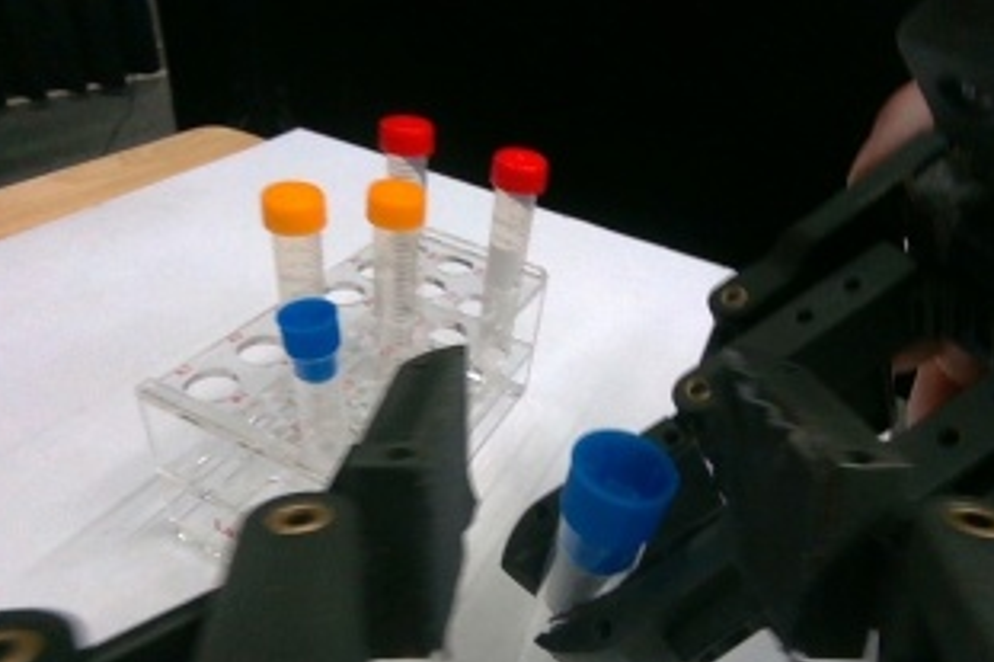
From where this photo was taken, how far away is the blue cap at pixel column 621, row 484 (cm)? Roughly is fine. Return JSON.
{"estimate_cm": 11}
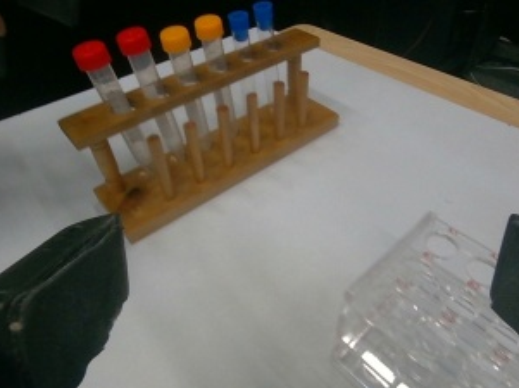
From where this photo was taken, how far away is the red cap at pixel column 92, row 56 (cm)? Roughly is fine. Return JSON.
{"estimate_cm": 24}
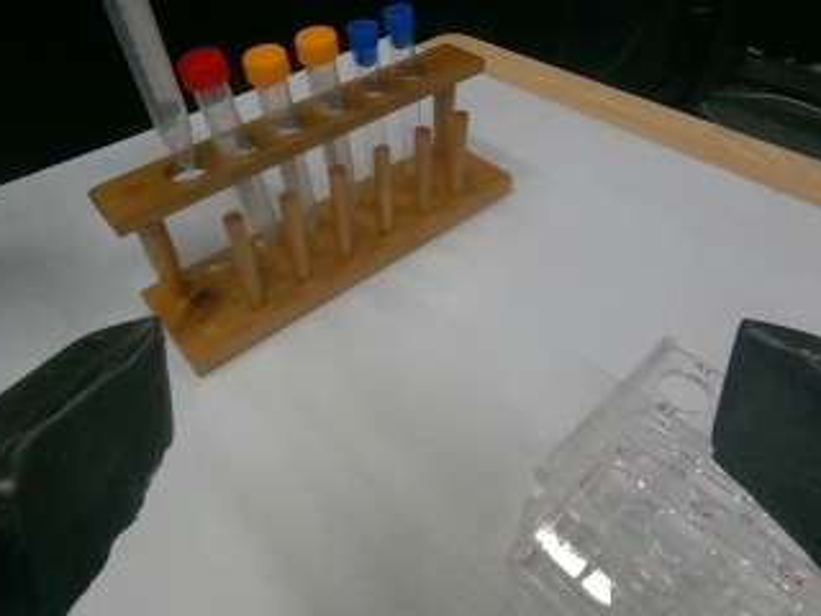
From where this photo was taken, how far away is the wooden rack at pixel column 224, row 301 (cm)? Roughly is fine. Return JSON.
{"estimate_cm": 31}
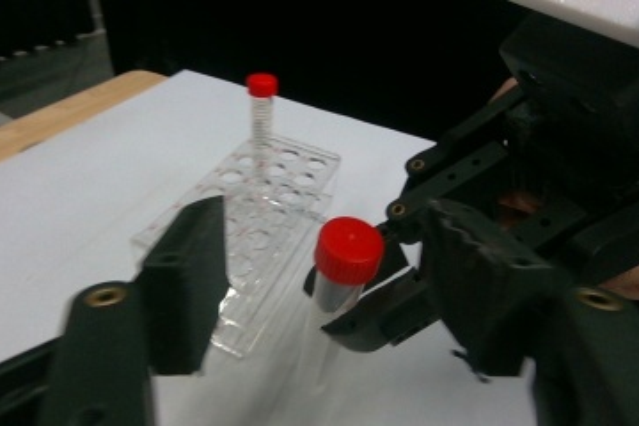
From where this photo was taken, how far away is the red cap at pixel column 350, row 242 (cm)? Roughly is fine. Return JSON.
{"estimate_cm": 12}
